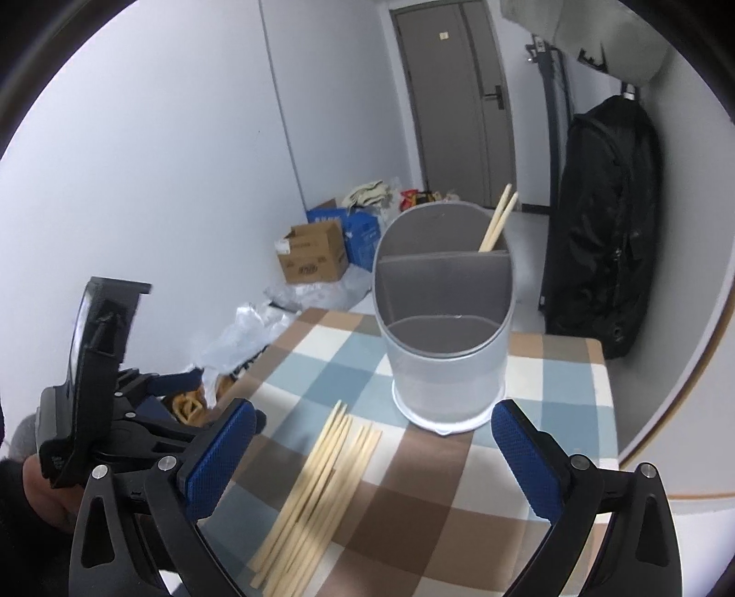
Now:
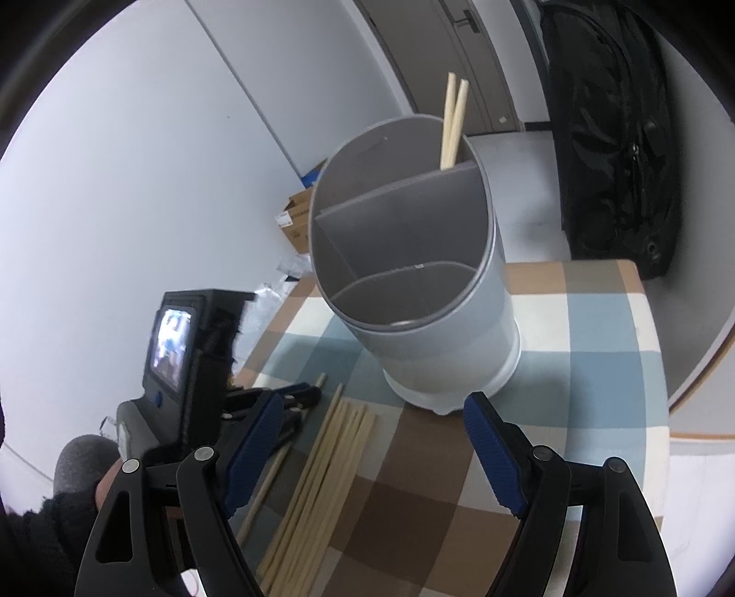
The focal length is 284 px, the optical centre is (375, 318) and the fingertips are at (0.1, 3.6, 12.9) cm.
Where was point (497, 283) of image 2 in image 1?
[505, 339]
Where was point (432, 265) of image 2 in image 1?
[467, 317]
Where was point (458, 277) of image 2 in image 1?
[483, 329]
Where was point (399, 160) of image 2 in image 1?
[448, 234]
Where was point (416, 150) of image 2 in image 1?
[464, 231]
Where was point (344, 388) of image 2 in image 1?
[350, 406]
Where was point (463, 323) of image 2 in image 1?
[478, 363]
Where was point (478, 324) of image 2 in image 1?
[486, 366]
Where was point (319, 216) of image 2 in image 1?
[381, 261]
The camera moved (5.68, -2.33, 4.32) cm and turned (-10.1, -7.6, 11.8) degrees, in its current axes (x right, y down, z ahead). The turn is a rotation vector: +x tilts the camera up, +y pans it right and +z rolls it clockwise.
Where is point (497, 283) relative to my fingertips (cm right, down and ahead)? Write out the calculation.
In image 1: (505, 339)
Lens distortion: too large to triangulate
Depth ≈ 13.3 cm
Right of the camera ≈ 6.1 cm
Down from the camera ≈ -1.8 cm
From the fingertips = (right, down, depth) − fingertips = (6.1, -1.8, 13.3) − (0.1, 3.6, 12.9) = (6.0, -5.4, 0.4) cm
Between the fingers? no
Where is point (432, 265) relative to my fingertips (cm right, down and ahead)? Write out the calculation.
In image 1: (467, 317)
Lens distortion: small
Without the rotation = (467, 317) rotated by (10.1, 7.6, -11.8) degrees = (506, 241)
Parallax in x = 506 − 432 = 74 px
Pixels from centre = 506 − 375 = 131 px
Depth = (focal length × move right − pixels from centre × move ahead) ÷ parallax = (284 × 5.68 − 131 × 4.32) ÷ 74 = (1613.12 − 565.92) ÷ 74 = 1047.2 ÷ 74 = 14.2 cm
Right of the camera = (x − centre x) × depth ÷ focal length = (432 − 375) × 14.2 ÷ 284 = 2.9 cm
Down from the camera = (y − centre y) × depth ÷ focal length = (265 − 318) × 14.2 ÷ 284 = -2.6 cm
From the fingertips = (right, down, depth) − fingertips = (2.9, -2.6, 14.2) − (0.1, 3.6, 12.9) = (2.8, -6.2, 1.3) cm
Between the fingers? no
